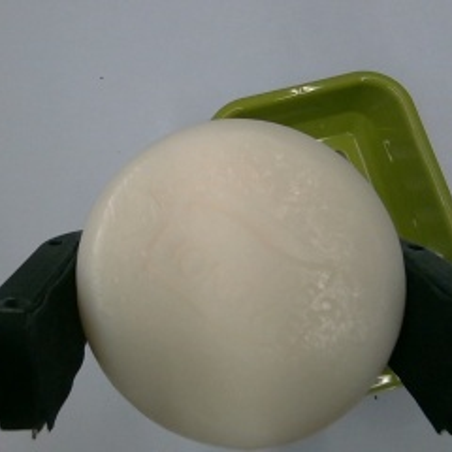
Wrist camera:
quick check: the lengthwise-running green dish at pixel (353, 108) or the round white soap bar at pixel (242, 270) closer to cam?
round white soap bar
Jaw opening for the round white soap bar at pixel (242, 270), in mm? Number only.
59
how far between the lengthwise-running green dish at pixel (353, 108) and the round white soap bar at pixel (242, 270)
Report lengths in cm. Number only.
15.1
